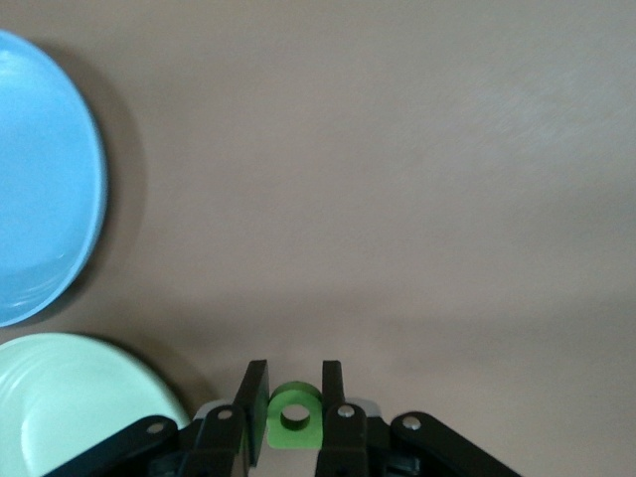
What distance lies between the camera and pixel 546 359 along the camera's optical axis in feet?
0.733

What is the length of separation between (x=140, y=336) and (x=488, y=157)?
0.845 ft

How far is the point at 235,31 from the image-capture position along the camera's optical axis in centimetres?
24.9

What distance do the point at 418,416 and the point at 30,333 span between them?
30.3 cm

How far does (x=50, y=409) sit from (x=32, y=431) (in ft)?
0.078

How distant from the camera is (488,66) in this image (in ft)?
0.730

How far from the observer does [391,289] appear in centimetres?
23.8

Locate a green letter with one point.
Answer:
[294,416]

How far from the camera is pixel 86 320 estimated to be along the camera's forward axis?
10.88 inches

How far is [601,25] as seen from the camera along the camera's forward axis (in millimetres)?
211

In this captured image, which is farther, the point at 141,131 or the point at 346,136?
the point at 141,131

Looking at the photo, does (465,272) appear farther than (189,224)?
No

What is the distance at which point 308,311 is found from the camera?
0.247 m

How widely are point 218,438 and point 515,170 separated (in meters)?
0.207

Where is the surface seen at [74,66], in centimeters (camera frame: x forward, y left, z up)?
(27.1, 17.5, 12.4)

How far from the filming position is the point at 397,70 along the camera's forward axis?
0.231 metres

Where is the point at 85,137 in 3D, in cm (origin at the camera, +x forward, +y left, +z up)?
(26.5, 16.3, 7.1)
